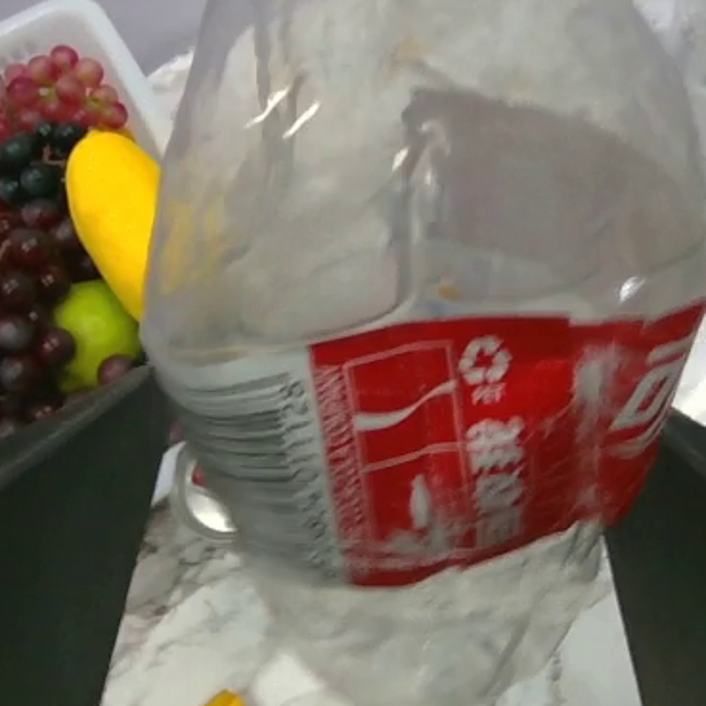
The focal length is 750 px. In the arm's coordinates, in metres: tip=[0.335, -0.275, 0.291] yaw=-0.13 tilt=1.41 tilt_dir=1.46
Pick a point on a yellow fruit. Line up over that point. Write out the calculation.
Yellow fruit: at (113, 207)
Spot straight below the gripper: (473, 598)
Gap right in the image ~ -0.171 m
Gap up in the image ~ 0.178 m
Image right, in the arm's axes = (cos(yaw), sin(yaw)) = (cos(-0.13), sin(-0.13)) = (0.992, -0.130)
Image up, in the arm's axes = (-sin(yaw), cos(yaw)) = (0.130, 0.992)
Move = gap right * image right + gap up * image up = -0.171 * (0.992, -0.130) + 0.178 * (0.130, 0.992) = (-0.146, 0.199) m
New position = tip + move = (0.335, -0.275) + (-0.146, 0.199) = (0.189, -0.076) m
Distance to move = sqrt((-0.146)**2 + 0.199**2) = 0.247 m
Lined up before moving (within 0.02 m)? 0.247 >= 0.02, so no
